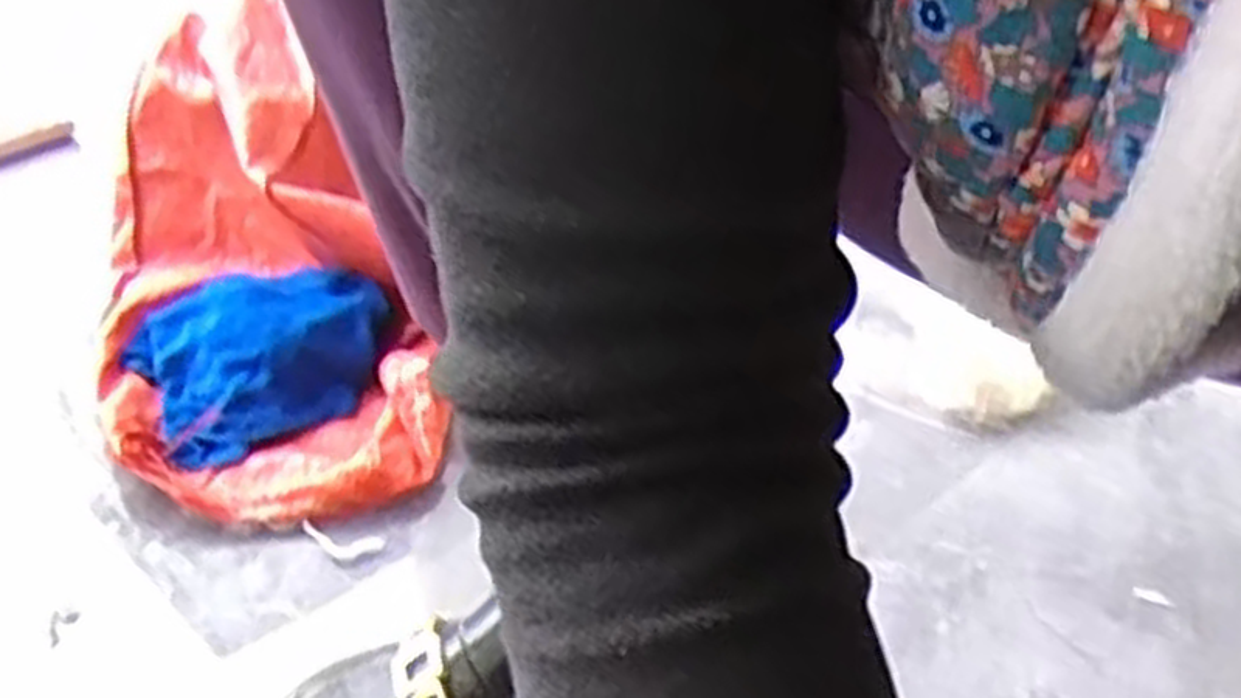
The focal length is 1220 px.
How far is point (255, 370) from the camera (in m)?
0.810
